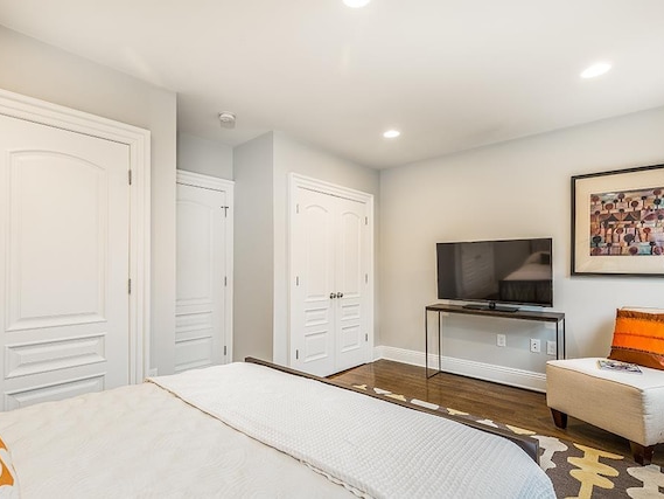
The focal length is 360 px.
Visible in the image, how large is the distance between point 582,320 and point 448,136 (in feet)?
6.97

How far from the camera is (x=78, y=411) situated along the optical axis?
1337 millimetres

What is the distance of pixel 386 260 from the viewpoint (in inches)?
190

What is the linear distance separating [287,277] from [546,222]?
8.45ft

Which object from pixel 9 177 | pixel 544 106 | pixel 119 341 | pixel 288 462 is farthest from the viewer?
pixel 544 106

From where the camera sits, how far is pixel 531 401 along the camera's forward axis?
11.0 feet

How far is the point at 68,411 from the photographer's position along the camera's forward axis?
1.34m

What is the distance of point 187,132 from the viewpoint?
3.49m

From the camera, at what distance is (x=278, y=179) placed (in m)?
3.50

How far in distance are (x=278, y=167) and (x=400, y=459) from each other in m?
2.93

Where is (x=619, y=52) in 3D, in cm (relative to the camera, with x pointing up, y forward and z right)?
(119, 224, 173)

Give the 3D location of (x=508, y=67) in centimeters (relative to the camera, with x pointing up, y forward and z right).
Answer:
(119, 241, 115)

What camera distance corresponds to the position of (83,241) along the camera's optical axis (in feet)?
7.14

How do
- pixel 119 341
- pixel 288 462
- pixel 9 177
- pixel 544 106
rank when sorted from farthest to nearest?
pixel 544 106 → pixel 119 341 → pixel 9 177 → pixel 288 462

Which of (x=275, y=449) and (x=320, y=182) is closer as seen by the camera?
(x=275, y=449)

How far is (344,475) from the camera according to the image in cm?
92

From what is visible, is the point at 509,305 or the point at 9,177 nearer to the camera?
the point at 9,177

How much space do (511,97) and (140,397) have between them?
312 cm

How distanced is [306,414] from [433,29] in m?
2.04

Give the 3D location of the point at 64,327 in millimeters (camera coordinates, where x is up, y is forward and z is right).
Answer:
(-459, 2096, -1571)

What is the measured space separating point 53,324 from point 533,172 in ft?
13.6

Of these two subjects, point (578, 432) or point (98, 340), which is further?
point (578, 432)

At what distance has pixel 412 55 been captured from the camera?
226cm
